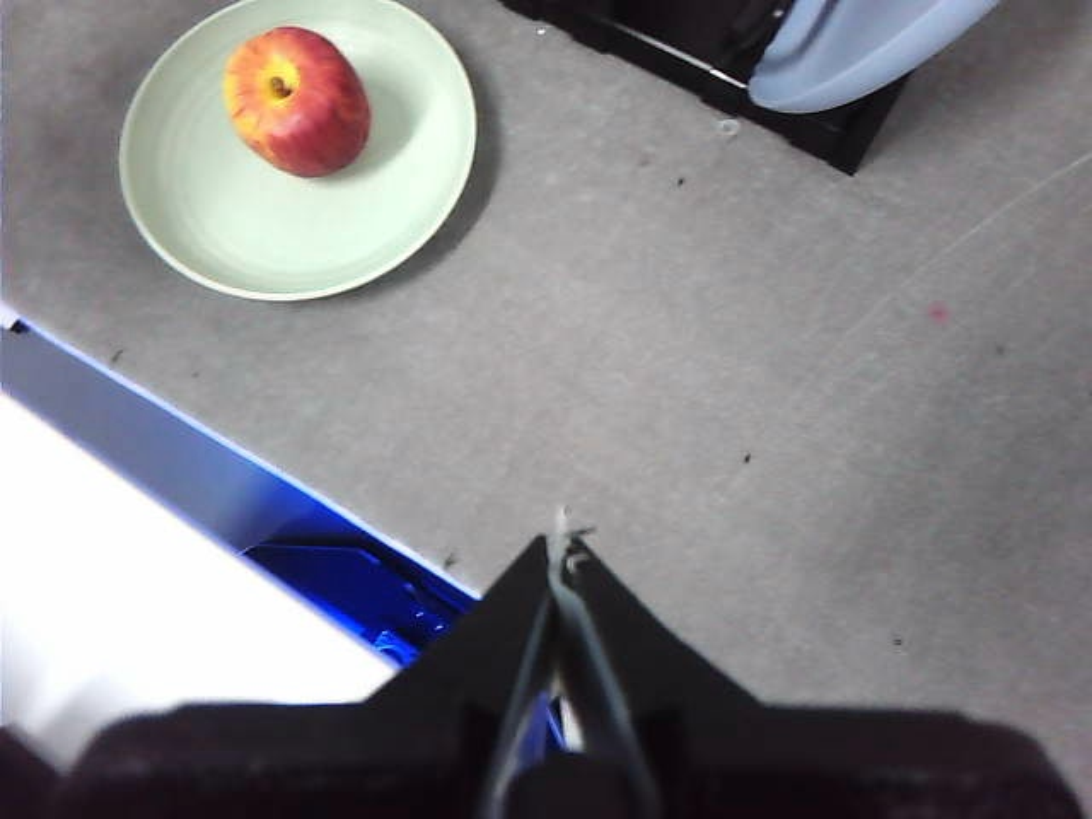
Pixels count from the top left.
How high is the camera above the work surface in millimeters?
398
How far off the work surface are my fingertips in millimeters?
262
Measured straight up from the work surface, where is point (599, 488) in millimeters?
0
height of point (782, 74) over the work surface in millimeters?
25
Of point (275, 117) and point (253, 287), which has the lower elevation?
point (253, 287)
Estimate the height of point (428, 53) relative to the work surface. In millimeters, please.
17
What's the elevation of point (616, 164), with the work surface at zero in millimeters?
0
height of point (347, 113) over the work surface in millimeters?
54
